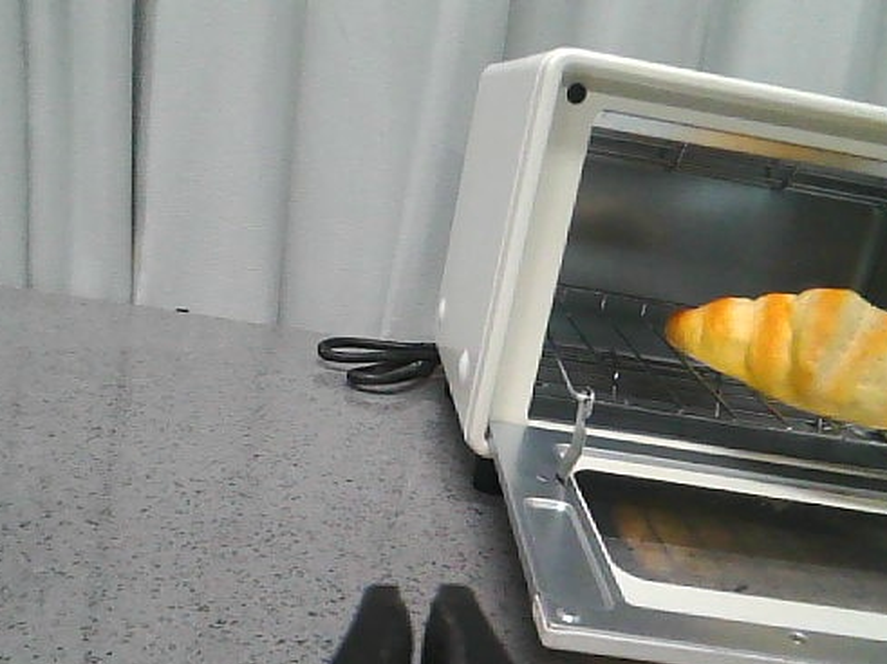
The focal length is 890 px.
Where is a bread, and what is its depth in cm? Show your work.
Position in the image: (821, 350)
Edges: (825, 414), (859, 294)
Size in pixels = √((859 − 825)² + (414 − 294)²) = 125 px
Real size ≈ 5.5 cm
Depth = focal length × real size ÷ size in pixels = 890 × 5.5 ÷ 125 = 39.2 cm
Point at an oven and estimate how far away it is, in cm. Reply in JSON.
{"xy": [644, 212], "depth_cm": 57.8}
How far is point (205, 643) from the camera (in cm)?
28.8
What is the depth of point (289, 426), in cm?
48.0
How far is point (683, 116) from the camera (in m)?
0.37
